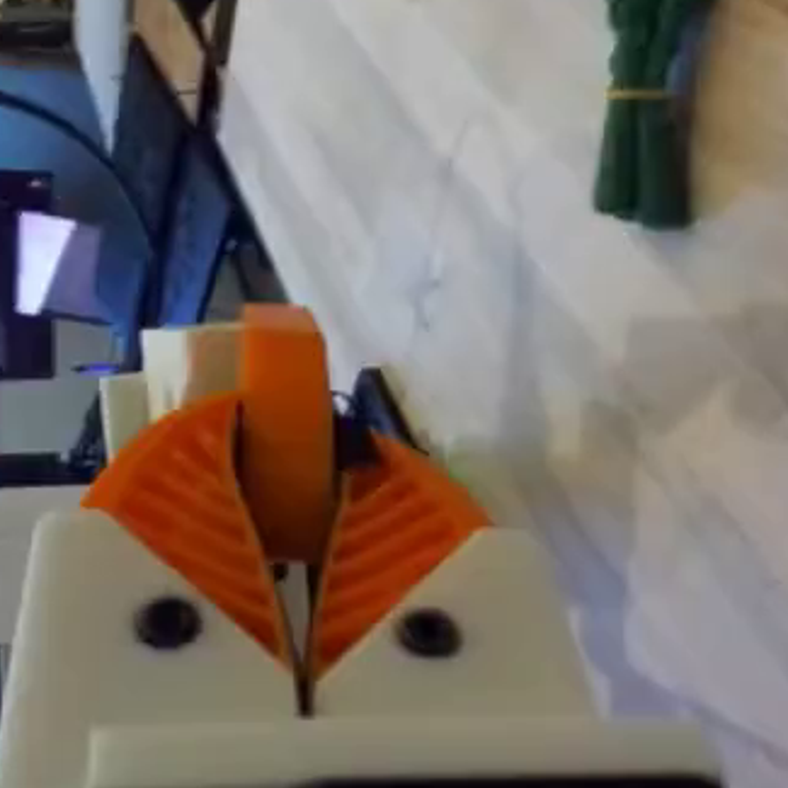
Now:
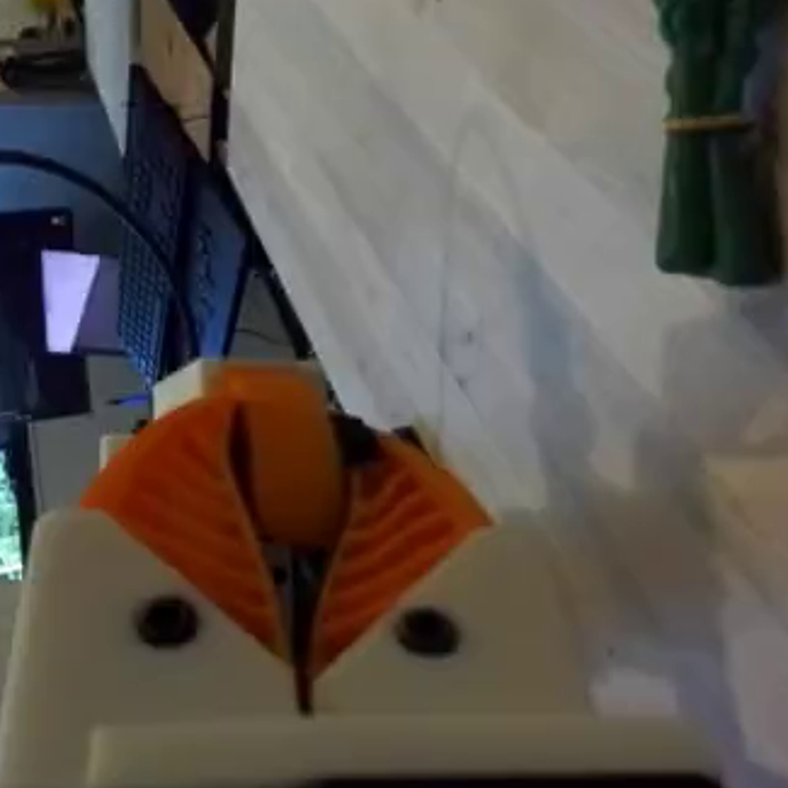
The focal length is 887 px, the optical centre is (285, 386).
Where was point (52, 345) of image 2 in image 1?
[21, 306]
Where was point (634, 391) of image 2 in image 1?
[569, 322]
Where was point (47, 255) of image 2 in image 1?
[24, 217]
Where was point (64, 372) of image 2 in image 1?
[31, 334]
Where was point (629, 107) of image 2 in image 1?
[583, 86]
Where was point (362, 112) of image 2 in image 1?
[355, 86]
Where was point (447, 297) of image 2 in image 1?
[419, 250]
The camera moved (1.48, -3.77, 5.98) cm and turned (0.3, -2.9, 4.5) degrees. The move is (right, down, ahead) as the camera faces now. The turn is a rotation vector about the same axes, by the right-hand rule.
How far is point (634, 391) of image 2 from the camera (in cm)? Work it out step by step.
Same point in image 1: (569, 322)
Lens distortion: small
With the camera's turn undone = (569, 322) rotated by (-0.3, 2.9, -4.5) degrees = (613, 301)
Disparity in y = 301 - 391 = -90 px
Pixels from centre = 301 - 386 = -85 px
Depth = (focal length * move down - pixels from centre * move ahead) / disparity = (887 * (-3.77) - (-85) * 5.98) / (-90) = (-3343.99 - (-508.3)) / (-90) = -2835.69 / (-90) = 31.5 cm
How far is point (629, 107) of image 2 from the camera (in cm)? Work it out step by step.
Same point in image 1: (583, 86)
Lens distortion: small
With the camera's turn undone = (583, 86) rotated by (-0.3, 2.9, -4.5) degrees = (608, 61)
Disparity in y = 61 - 107 = -46 px
Pixels from centre = 61 - 386 = -325 px
Depth = (focal length * move down - pixels from centre * move ahead) / disparity = (887 * (-3.77) - (-325) * 5.98) / (-46) = (-3343.99 - (-1943.5)) / (-46) = -1400.49 / (-46) = 30.4 cm
